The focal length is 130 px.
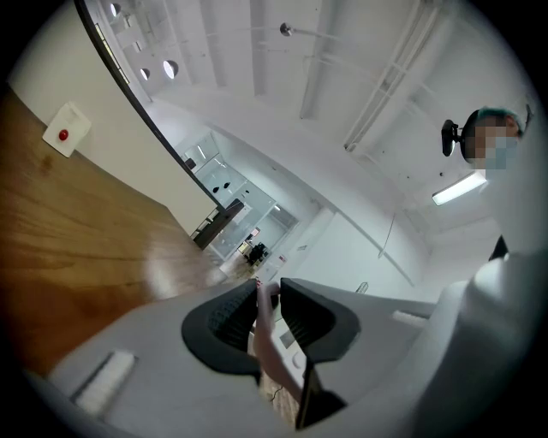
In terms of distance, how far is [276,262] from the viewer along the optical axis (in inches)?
103.38

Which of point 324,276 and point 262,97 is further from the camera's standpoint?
point 262,97

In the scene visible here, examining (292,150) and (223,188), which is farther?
(223,188)

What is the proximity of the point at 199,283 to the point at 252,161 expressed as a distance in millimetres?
4370

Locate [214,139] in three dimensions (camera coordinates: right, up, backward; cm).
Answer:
(-180.0, 241.5, -349.0)

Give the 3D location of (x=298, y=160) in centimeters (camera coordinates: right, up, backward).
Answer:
(44.2, 96.1, -205.9)

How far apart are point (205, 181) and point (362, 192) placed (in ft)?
14.862

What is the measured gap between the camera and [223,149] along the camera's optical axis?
153.11 inches

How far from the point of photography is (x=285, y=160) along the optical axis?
2050 millimetres

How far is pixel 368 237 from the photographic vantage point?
178.2 cm

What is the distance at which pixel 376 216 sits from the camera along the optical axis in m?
1.857

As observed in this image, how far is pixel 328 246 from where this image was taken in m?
1.738

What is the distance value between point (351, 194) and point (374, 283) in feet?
4.940

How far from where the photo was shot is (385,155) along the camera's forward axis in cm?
180.5

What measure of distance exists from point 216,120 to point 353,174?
9.973ft

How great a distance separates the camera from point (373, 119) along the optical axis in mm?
1456

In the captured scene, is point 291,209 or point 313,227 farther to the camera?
point 291,209
